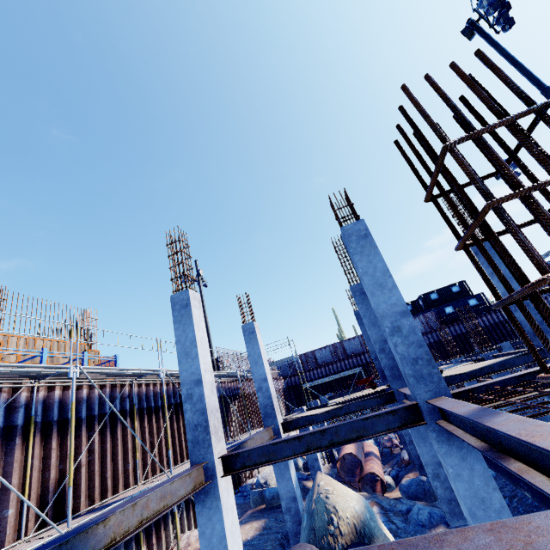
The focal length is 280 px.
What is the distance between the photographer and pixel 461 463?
477 centimetres

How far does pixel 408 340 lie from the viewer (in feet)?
18.5

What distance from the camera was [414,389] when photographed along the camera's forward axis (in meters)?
5.32

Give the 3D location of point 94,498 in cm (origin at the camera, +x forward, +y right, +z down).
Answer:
(899, -589, 732)

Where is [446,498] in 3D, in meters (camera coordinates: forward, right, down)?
(8.38, 5.23, 6.82)

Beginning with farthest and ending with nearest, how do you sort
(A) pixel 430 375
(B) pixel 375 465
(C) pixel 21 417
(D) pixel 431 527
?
(B) pixel 375 465
(D) pixel 431 527
(C) pixel 21 417
(A) pixel 430 375

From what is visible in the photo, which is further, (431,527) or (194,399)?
(431,527)

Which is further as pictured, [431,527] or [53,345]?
[53,345]

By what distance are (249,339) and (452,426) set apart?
8.49 m

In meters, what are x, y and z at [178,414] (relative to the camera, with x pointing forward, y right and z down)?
(14.26, -5.01, 7.24)

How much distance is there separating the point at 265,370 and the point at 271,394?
908 mm

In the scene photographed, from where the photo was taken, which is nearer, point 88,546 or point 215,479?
point 88,546

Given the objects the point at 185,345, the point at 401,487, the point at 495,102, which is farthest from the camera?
the point at 401,487

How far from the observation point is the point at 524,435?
6.91 feet

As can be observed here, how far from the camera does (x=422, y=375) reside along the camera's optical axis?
5.36 m

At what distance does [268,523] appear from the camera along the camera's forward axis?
1103cm

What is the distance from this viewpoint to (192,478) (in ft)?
18.2

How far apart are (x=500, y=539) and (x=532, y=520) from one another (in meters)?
0.19

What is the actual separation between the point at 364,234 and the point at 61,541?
23.1 ft

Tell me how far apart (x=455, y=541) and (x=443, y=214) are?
169 centimetres

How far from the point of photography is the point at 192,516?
12570 millimetres

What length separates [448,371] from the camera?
10.6m

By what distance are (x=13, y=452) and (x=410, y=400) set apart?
37.4 ft
